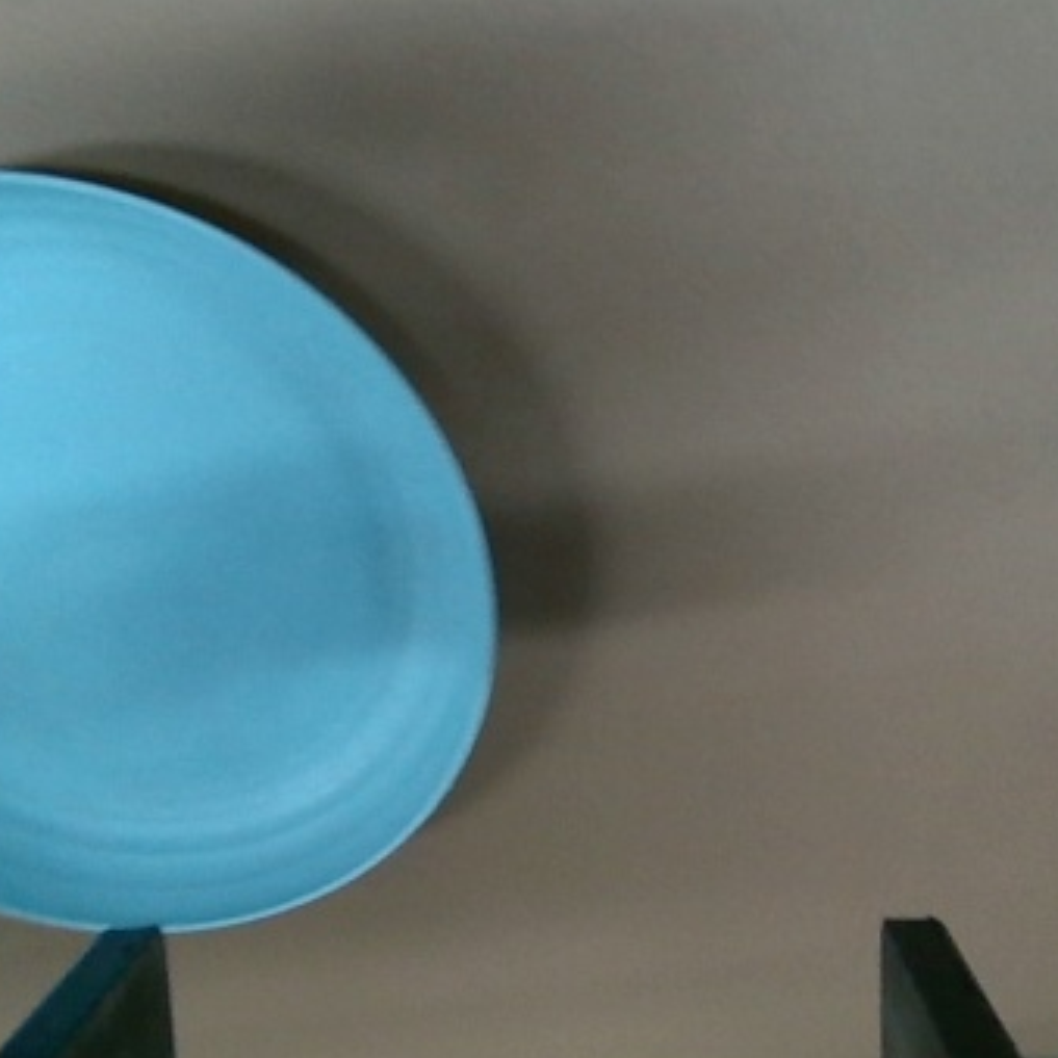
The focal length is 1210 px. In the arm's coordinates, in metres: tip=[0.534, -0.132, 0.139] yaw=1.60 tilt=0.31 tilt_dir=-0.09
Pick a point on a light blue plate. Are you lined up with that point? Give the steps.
Light blue plate: at (45, 538)
Where the gripper would land: (578, 509)
Gap right in the picture ≈ -0.130 m
Gap up in the picture ≈ -0.006 m
Picture right, in the arm's axes = (cos(yaw), sin(yaw)) = (cos(1.60), sin(1.60)) = (-0.029, 1.000)
Picture up, in the arm's axes = (-sin(yaw), cos(yaw)) = (-1.000, -0.029)
Move = gap right × picture right + gap up × picture up = -0.130 × (-0.029, 1.000) + (-0.006) × (-1.000, -0.029) = (0.010, -0.130) m
Target = tip + move = (0.534, -0.132) + (0.010, -0.130) = (0.544, -0.262) m
Length of the move = √(0.010² + (-0.130)²) = 0.130 m
Lined up (within 0.02 m)? 0.130 ≥ 0.02, so no
